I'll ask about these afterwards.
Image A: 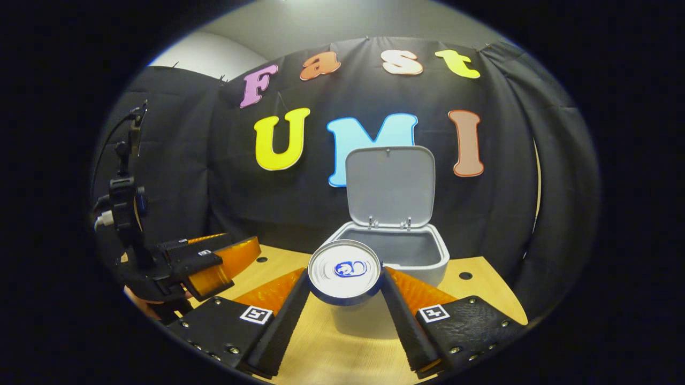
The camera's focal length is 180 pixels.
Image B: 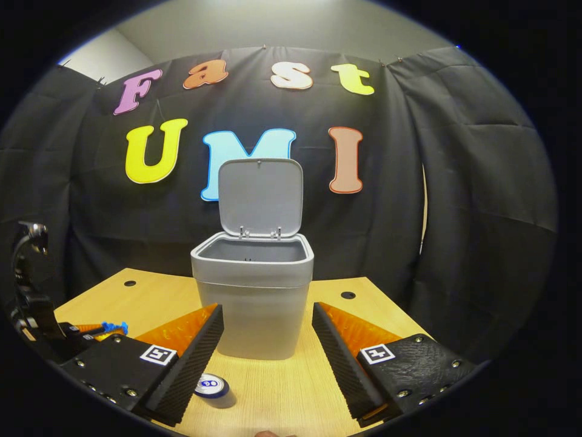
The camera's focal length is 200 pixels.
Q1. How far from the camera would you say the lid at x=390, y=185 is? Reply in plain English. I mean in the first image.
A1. The estimated depth of the lid at x=390, y=185 from the camera is 34.9 centimeters.

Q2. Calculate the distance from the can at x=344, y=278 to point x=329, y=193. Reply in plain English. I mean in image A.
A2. The distance of the can at x=344, y=278 from point x=329, y=193 is about 54.5 centimeters.

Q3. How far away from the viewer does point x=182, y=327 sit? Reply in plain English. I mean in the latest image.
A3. Measured from the camera, point x=182, y=327 is 8.9 centimeters away.

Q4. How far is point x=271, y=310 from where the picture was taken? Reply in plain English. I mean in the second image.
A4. In camera coordinates, point x=271, y=310 has a depth of 27.4 centimeters.

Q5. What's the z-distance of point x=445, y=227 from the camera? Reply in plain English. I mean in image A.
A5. From the look of it, point x=445, y=227 is 58.8 centimeters from the camera.

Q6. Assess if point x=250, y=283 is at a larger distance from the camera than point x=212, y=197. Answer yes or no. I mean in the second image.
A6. No

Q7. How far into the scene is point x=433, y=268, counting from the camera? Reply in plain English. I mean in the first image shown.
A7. The distance between the lens and point x=433, y=268 is 17.9 centimeters.

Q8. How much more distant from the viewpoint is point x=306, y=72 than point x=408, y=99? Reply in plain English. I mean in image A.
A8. From the viewpoint, point x=306, y=72 is farther than point x=408, y=99 by approximately 9.5 centimeters.

